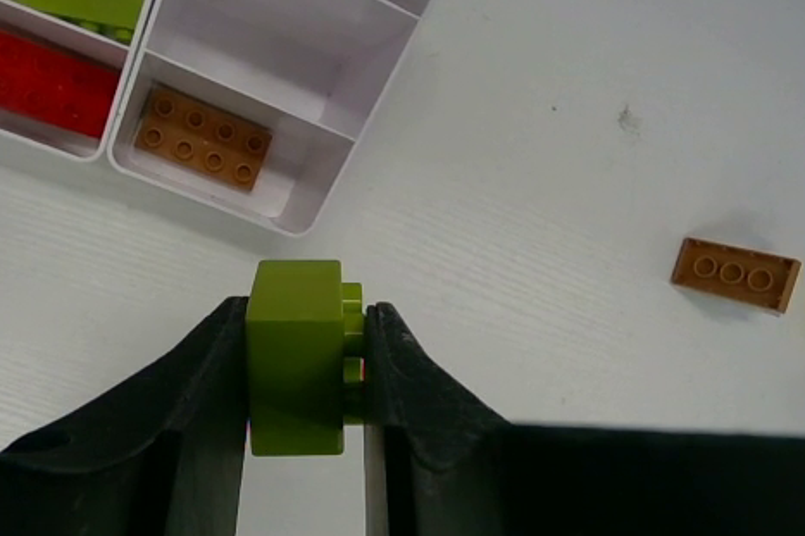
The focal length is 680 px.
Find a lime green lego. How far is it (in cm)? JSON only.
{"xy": [297, 362], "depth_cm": 13.0}
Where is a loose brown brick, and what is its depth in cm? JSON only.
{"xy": [733, 274], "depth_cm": 40.0}
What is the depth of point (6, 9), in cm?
25.5
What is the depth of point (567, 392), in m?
0.416
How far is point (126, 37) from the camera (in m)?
0.311
